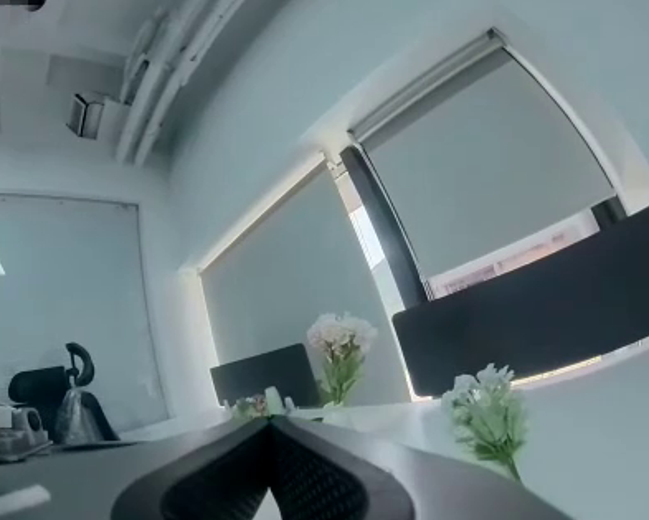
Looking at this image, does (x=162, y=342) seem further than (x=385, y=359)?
Yes

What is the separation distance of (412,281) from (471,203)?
0.335 metres

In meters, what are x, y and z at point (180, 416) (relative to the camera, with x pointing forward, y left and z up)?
(1.168, 0.854, -0.952)

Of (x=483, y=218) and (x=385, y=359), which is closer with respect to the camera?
(x=483, y=218)

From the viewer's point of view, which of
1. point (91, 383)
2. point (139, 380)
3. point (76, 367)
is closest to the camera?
point (76, 367)

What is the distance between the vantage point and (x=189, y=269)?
1623 millimetres

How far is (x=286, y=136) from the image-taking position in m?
1.011

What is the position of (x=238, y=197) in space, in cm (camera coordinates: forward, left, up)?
(119.0, 41.8, 32.2)

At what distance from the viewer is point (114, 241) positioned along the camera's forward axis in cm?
134.3

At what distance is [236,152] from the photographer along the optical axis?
1224 mm

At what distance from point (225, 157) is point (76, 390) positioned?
133.7cm

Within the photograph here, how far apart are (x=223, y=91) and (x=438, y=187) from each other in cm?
140.8

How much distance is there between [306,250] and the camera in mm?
1095

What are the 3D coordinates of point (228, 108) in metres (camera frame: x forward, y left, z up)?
(1.319, 0.529, 0.921)

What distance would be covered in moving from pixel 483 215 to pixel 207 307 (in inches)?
64.52

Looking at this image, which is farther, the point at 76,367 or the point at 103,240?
the point at 103,240

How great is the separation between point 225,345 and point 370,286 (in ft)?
3.491

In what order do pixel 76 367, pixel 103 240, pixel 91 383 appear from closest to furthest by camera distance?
pixel 76 367
pixel 91 383
pixel 103 240

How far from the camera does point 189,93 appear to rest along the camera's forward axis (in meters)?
1.617

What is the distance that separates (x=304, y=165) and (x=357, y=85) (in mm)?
406

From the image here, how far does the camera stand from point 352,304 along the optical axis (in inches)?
37.20

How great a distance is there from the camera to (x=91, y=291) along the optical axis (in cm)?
111.0

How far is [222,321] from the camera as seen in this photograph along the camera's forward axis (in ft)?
4.849
